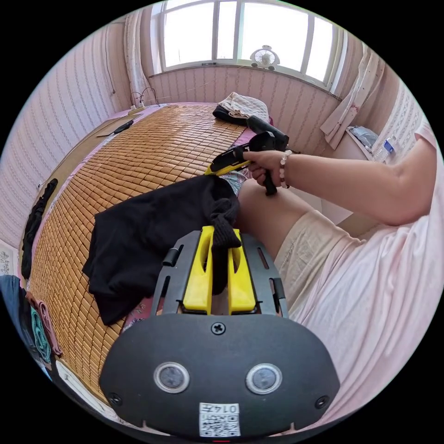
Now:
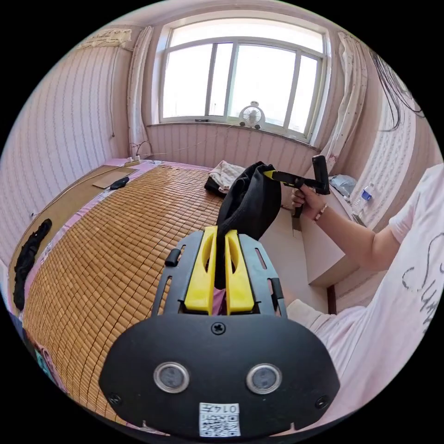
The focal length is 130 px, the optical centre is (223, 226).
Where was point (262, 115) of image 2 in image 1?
[277, 58]
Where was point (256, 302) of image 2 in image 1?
on the gripper
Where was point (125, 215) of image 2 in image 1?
[129, 147]
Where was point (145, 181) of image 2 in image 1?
[150, 119]
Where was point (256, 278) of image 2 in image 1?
moved
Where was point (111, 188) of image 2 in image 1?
[115, 133]
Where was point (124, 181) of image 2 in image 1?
[128, 124]
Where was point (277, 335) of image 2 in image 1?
on the gripper
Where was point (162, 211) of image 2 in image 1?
[167, 136]
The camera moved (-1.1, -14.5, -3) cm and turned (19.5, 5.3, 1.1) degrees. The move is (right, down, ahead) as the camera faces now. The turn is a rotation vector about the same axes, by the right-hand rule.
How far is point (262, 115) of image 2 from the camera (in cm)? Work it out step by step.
In image 1: (277, 58)
Lens distortion: too large to triangulate
Estimated depth: about 96.4 cm
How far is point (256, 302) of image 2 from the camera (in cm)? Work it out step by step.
In image 1: it moves with the camera, so can't triangulate
Estimated depth: about 6.2 cm
